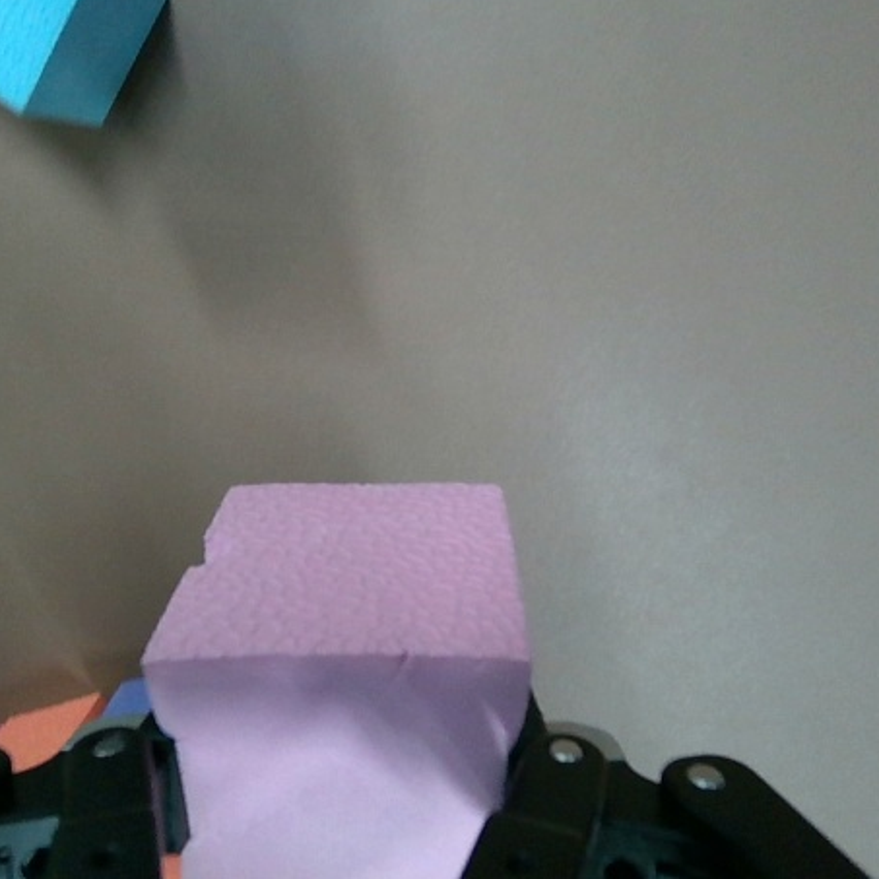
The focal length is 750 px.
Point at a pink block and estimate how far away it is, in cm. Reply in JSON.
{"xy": [336, 666], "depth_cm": 11.3}
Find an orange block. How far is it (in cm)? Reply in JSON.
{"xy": [35, 734], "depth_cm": 38.0}
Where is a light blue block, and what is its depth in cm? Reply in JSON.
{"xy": [43, 26], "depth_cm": 23.8}
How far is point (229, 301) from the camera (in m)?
0.325
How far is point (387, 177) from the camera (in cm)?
30.5
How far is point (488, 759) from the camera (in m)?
0.118
